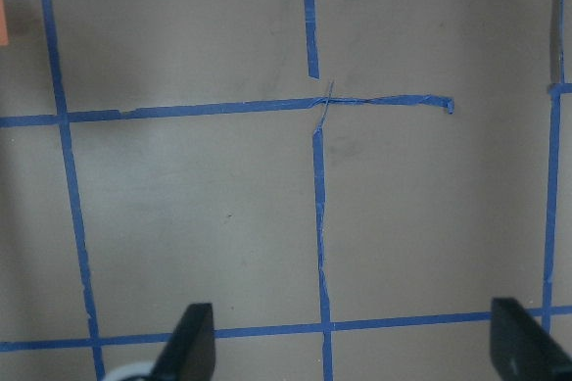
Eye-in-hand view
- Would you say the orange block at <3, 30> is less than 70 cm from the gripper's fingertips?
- Yes.
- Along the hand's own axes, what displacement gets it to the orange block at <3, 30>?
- Left: 26.2 cm, then up: 13.1 cm, then forward: 21.4 cm.
